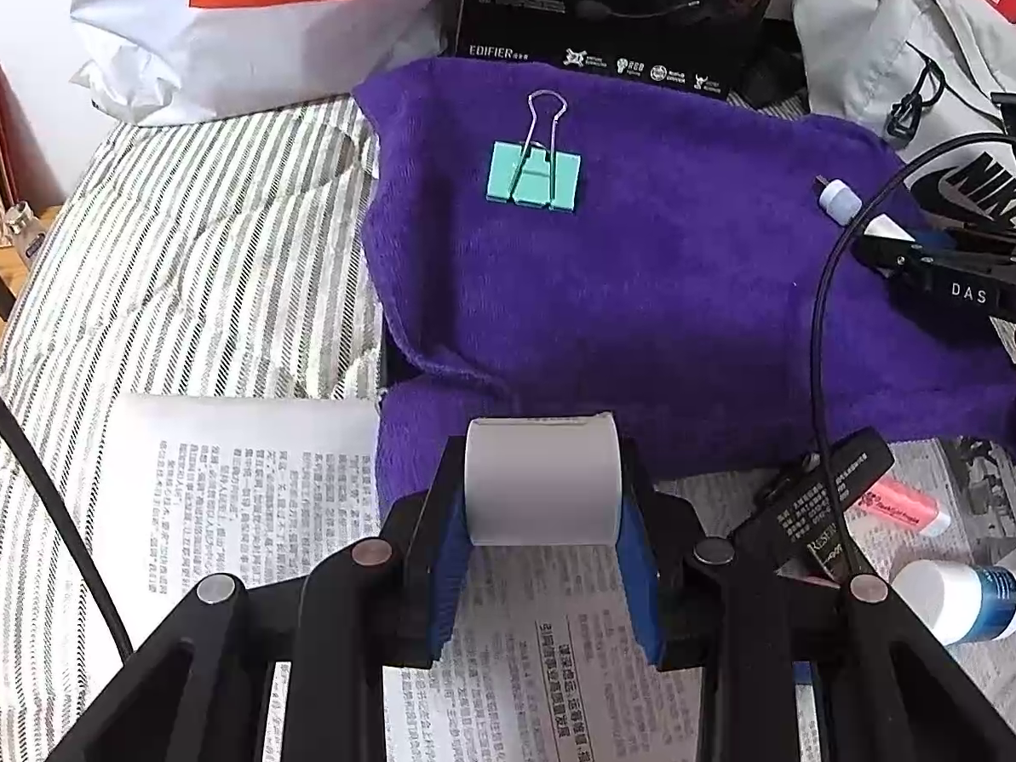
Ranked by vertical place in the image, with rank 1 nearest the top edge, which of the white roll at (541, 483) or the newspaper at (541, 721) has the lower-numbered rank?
the white roll
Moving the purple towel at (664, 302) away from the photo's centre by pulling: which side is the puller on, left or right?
right
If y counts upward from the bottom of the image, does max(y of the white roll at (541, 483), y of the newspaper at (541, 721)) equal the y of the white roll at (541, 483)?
yes
